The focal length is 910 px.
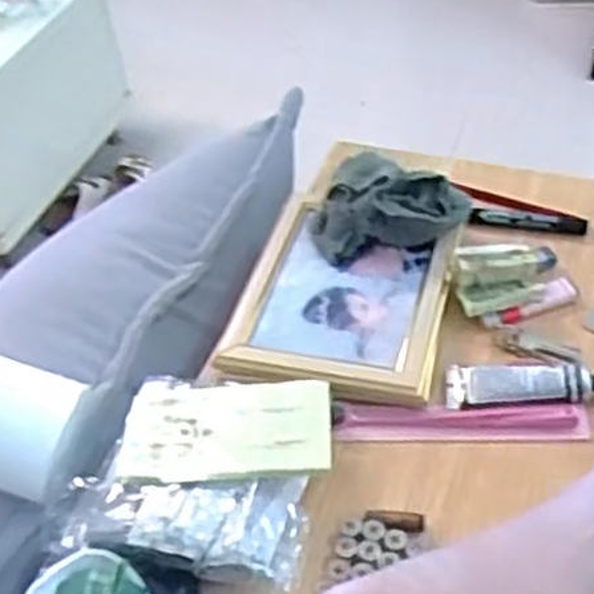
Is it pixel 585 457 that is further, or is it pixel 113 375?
pixel 113 375

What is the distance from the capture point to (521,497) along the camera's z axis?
0.612 m

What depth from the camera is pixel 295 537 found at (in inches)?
22.19

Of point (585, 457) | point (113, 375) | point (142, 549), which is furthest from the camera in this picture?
point (113, 375)

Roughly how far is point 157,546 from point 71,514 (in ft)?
0.204

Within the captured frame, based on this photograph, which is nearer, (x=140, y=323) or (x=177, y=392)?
(x=177, y=392)

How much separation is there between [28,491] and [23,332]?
5.46 inches

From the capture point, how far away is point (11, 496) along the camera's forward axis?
0.636m

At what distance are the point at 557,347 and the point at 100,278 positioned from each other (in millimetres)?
375

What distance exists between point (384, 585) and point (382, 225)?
53.3cm

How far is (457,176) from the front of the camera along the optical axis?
32.79 inches

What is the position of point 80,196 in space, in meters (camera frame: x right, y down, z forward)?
(-0.532, -0.248, 2.224)

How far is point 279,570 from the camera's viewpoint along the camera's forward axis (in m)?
0.557

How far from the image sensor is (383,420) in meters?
0.653

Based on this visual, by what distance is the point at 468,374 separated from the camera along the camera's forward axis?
26.40 inches

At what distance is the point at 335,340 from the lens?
2.250ft

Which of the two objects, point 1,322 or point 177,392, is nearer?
point 177,392

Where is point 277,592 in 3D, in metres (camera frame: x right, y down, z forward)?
(-0.012, 0.179, 0.561)

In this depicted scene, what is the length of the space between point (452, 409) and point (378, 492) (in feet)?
0.287

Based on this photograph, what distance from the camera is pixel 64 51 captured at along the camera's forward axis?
6.497 ft

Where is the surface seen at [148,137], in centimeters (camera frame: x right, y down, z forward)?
(-40.8, -43.7, 247.3)

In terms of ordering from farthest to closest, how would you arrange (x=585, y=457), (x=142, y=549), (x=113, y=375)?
1. (x=113, y=375)
2. (x=585, y=457)
3. (x=142, y=549)

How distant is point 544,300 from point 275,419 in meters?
0.243
